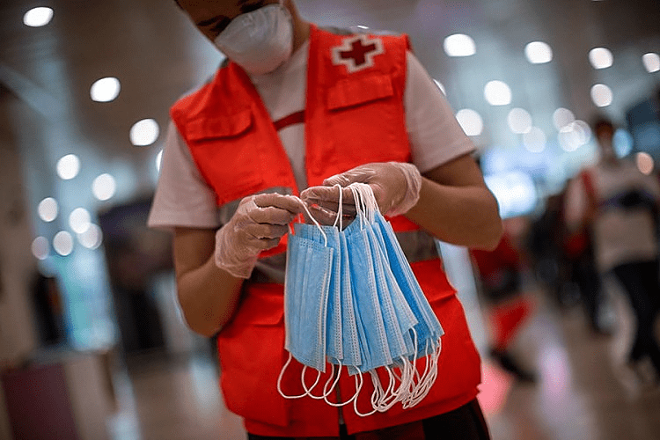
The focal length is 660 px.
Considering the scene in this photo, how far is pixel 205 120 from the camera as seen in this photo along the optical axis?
1.25 metres

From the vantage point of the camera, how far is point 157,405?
5.68 metres

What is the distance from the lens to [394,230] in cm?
117

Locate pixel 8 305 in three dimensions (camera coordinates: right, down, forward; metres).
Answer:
(-1.38, 0.37, 2.86)

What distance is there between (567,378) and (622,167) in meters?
1.58

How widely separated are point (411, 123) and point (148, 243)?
7.47m

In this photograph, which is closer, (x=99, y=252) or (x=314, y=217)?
(x=314, y=217)

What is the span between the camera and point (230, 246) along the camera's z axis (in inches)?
42.6

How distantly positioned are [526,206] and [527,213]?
13cm

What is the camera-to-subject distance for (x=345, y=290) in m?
0.99

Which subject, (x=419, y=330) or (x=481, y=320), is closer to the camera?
(x=419, y=330)

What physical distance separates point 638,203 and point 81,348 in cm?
302

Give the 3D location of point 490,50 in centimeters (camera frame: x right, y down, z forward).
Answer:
(63, -67, 262)

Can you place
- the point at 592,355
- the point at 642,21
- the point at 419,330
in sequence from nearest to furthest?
the point at 419,330
the point at 642,21
the point at 592,355

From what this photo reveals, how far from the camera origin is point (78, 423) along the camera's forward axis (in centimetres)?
315

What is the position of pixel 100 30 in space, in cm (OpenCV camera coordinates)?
(-75, -62, 218)

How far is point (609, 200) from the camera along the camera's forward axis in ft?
10.8

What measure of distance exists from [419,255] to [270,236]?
32cm

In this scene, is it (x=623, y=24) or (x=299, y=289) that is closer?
(x=299, y=289)

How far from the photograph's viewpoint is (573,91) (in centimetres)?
286

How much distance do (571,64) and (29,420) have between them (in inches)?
107

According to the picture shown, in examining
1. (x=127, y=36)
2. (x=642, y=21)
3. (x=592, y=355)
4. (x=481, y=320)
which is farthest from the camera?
(x=481, y=320)

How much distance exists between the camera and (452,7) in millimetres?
2424
